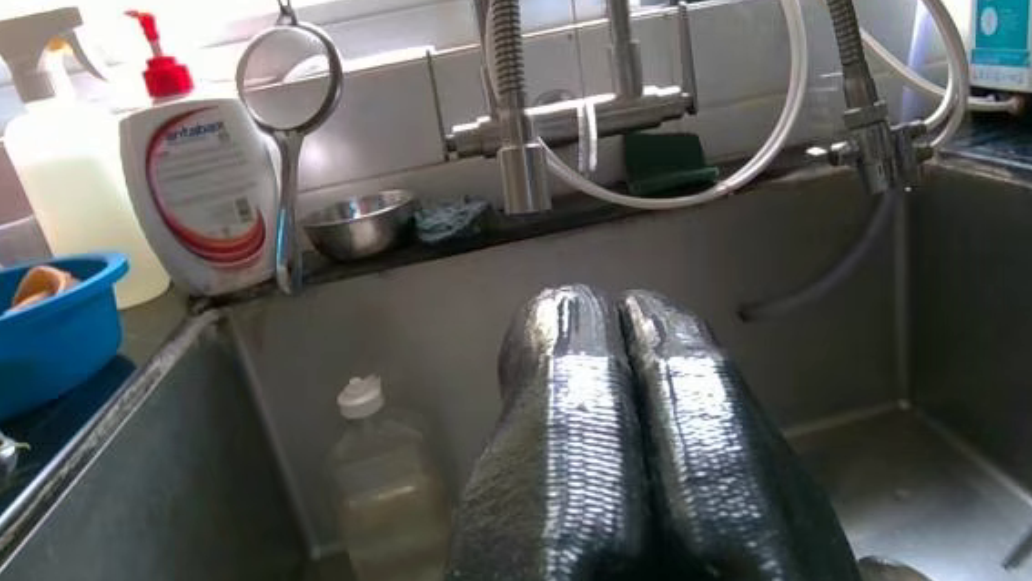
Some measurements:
Question: the steel bowl how wide
(Unit: meters) Just the number.
Answer: 0.077

Question: What distance separates the small bottle near <390, 490> from the camera (meters)? Just the number.
Answer: 0.498

Question: How far does the small bottle near <390, 490> sit from the steel bowl near <354, 228> (meters)? Just the number.
Answer: 0.185

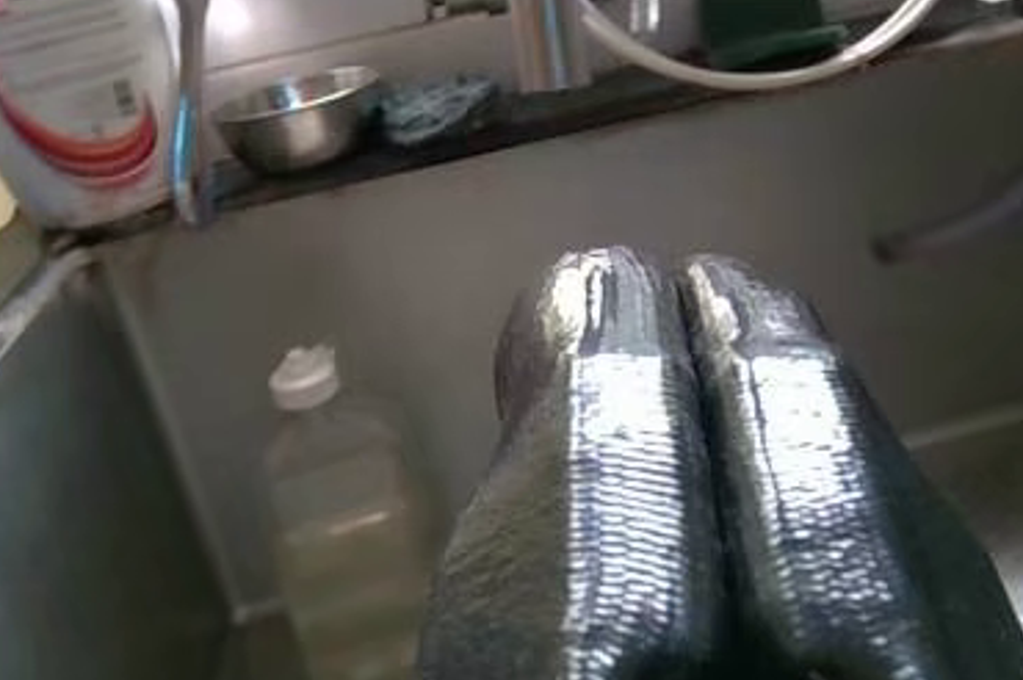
Question: What distance separates the small bottle near <352, 568> from the camera (meters)? Just the number.
Answer: 0.511

Question: How far does the small bottle near <352, 568> sit from the steel bowl near <291, 125> (meters)? Just the number.
Answer: 0.209

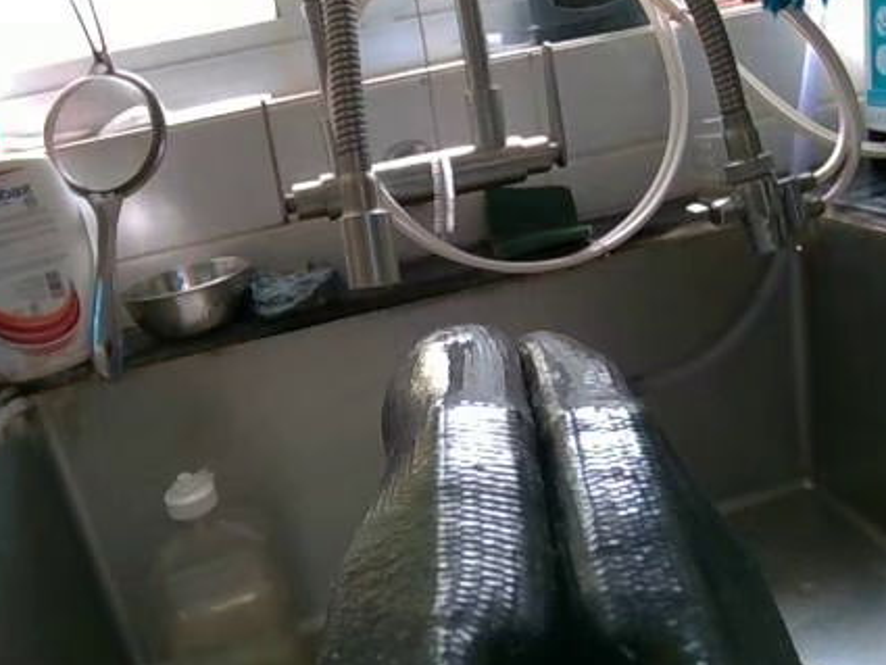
Question: What distance separates the steel bowl from the camera (meters)? Just the number.
Answer: 0.516

Question: How far does the steel bowl near <186, 301> sit from the small bottle near <242, 661> (meters)? Just the number.
Answer: 0.227

